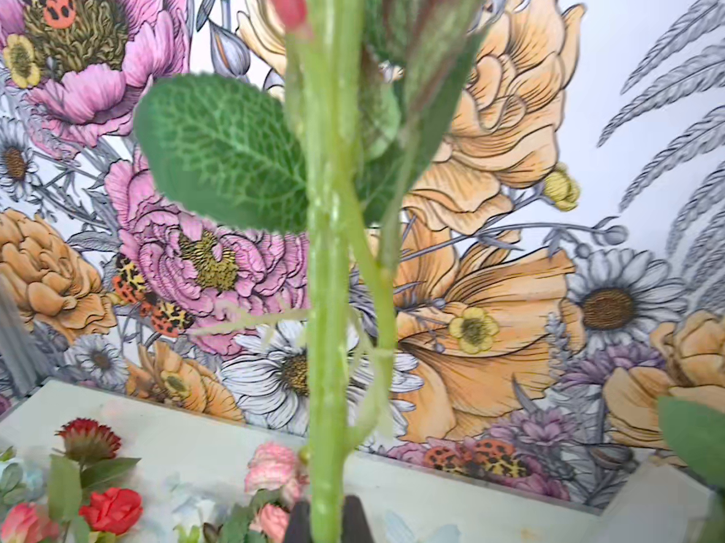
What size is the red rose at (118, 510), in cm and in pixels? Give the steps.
True size ~ 8.0 cm
Edge pixels: (82, 506), (141, 514)
Size in pixels = sqrt((141 - 82)**2 + (514 - 506)**2) = 60 px
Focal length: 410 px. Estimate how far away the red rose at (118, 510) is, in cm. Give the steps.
Distance = focal length * true size / size in pixels = 410 * 8.0 / 60 = 54.7 cm
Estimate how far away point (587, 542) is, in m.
0.386
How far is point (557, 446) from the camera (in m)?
0.570
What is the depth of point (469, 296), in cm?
50.3
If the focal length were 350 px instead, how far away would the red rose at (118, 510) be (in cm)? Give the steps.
Distance = focal length * true size / size in pixels = 350 * 8.0 / 60 = 46.7 cm
